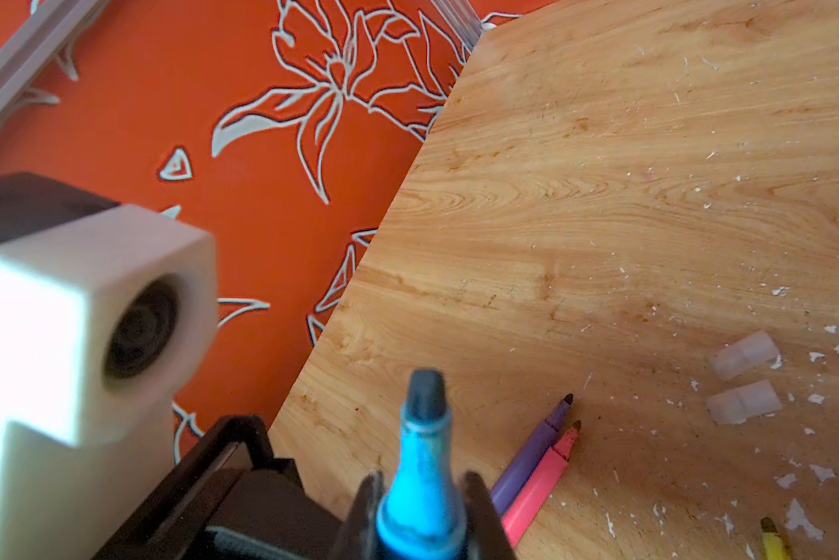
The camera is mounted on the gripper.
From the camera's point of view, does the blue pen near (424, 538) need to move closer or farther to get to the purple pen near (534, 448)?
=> farther
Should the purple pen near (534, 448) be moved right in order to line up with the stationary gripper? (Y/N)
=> N
